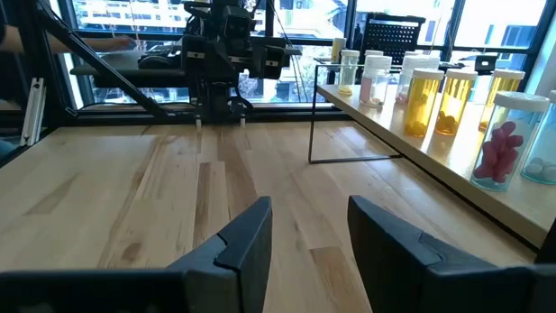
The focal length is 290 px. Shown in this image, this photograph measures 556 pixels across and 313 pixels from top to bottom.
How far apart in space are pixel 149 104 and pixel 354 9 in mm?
3371

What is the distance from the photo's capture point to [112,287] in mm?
36

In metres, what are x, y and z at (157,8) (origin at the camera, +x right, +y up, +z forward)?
(-1.246, 1.527, 3.032)

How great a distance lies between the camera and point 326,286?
0.295 m

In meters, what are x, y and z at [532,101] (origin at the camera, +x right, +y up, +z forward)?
(0.147, 0.032, 0.163)

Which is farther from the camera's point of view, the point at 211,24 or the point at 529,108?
the point at 211,24

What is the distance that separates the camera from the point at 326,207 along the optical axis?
42.2 cm

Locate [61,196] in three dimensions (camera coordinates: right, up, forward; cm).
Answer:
(-30.4, -5.6, 41.6)

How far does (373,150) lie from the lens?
626mm

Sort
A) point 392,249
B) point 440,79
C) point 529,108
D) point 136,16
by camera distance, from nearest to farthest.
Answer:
point 392,249 → point 529,108 → point 440,79 → point 136,16

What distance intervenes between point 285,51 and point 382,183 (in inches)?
12.39

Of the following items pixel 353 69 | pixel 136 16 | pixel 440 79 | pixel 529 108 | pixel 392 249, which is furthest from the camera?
pixel 136 16

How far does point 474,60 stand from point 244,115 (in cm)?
269.0

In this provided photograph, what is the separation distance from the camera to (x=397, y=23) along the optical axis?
2.181 meters

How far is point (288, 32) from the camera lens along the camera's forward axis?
3454 millimetres

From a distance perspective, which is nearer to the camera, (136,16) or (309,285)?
(309,285)

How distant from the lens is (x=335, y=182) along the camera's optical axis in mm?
489

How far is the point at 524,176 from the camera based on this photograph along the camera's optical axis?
20.9cm

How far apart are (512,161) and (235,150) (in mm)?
474

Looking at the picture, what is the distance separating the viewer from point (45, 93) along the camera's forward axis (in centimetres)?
62.4

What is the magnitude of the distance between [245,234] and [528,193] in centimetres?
20.7

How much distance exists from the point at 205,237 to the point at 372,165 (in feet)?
1.141
